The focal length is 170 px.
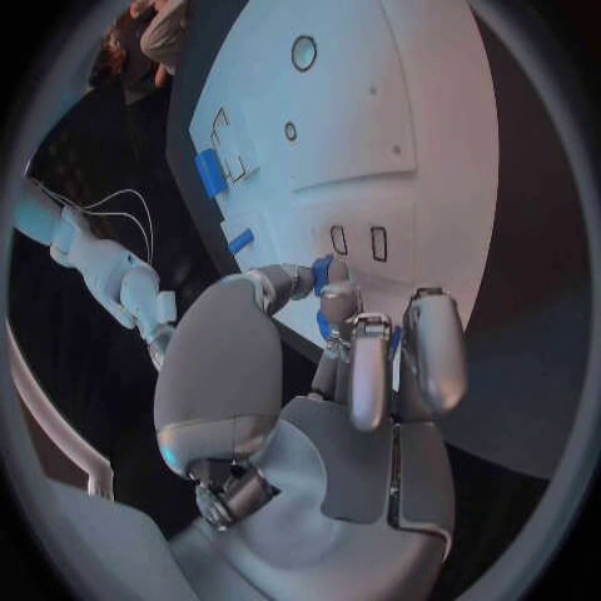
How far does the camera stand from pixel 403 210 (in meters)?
0.10

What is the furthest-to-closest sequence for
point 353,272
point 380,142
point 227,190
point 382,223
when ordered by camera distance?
point 227,190 → point 353,272 → point 382,223 → point 380,142

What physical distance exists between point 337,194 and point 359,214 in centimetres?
2.3

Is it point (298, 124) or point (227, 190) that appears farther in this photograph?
point (227, 190)

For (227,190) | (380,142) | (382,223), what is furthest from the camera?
(227,190)

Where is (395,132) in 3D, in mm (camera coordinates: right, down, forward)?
(52, -76, 71)

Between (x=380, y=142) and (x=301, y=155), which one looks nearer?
(x=380, y=142)

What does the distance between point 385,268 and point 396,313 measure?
0.05m

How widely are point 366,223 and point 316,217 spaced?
51 mm

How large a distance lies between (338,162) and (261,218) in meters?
0.14

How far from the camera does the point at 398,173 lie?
87 mm

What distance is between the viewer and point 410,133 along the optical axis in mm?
66

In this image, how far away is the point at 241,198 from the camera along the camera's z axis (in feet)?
0.74

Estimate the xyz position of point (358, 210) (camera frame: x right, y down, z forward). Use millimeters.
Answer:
(42, -54, 119)

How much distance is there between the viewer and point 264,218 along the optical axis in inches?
8.36

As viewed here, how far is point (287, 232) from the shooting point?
19.6cm

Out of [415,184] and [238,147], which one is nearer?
[415,184]

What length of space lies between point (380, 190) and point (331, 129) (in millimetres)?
48

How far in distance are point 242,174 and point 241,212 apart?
91mm

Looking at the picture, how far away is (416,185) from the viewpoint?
0.274 ft

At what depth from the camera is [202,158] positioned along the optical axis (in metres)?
0.19

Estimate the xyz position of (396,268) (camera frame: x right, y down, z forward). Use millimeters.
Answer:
(72, -20, 120)

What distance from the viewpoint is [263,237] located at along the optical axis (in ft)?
0.77
